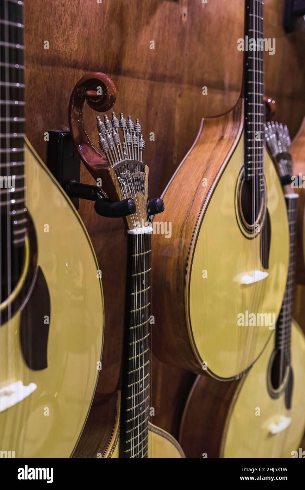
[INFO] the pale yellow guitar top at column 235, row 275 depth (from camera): 45 in
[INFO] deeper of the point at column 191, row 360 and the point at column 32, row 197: the point at column 191, row 360
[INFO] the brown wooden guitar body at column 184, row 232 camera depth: 42 in
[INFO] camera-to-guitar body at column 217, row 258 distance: 43 in
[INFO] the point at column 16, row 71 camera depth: 32 in
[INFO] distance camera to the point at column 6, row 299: 33 in
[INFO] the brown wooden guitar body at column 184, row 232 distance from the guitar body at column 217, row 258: 3 in
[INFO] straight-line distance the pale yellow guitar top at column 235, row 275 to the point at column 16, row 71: 19 in
